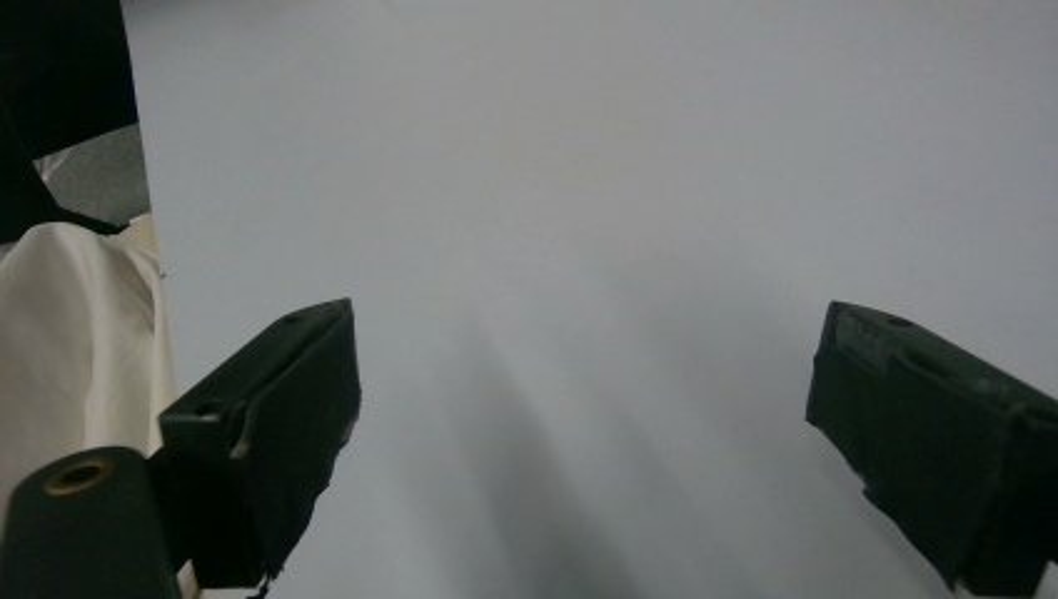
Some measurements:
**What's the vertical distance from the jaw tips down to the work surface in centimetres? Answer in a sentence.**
The tips are 4.9 centimeters up.

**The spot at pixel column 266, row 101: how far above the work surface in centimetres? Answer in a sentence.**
Its height is 0.0 centimeters.

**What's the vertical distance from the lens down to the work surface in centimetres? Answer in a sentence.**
The camera is at 14.5 centimeters.

